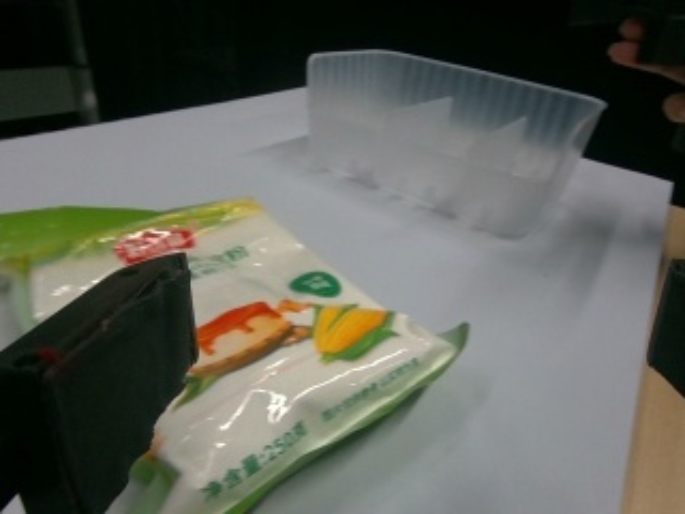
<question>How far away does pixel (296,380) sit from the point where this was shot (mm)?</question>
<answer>Maybe 157 mm.</answer>
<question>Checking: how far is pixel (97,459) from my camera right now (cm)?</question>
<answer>Estimated at 6.3 cm.</answer>
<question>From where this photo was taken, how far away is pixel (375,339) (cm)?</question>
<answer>Approximately 18.0 cm.</answer>
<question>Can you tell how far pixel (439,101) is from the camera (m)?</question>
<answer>Maybe 0.427 m.</answer>
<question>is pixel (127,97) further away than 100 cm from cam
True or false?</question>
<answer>true</answer>
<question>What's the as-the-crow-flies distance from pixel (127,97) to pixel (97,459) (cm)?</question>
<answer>Around 248.6 cm, point to point.</answer>
